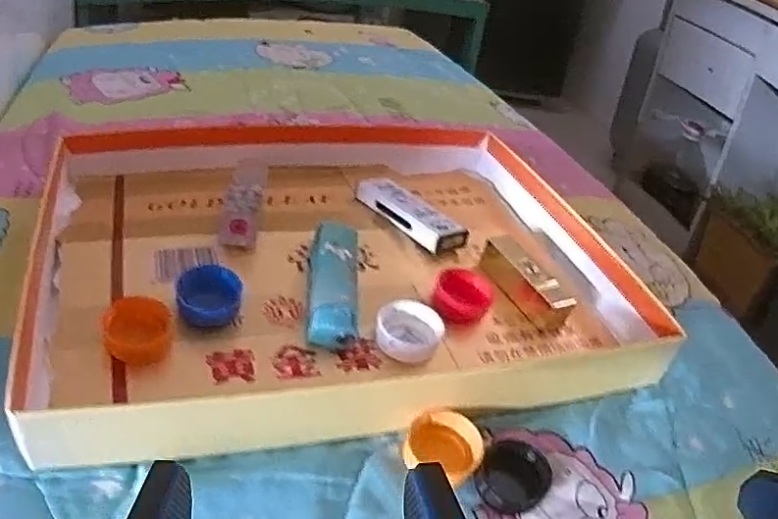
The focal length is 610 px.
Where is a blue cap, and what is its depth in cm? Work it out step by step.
Location: (206, 291)
Edges: (176, 296), (241, 296)
Size in the image = 241 − 176 = 65 px
Real size ≈ 3.1 cm
Distance from the camera = focal length × real size ÷ size in the image = 610 × 3.1 ÷ 65 = 29.1 cm
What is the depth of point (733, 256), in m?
1.16
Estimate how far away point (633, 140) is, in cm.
148.8
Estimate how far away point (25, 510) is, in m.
0.19
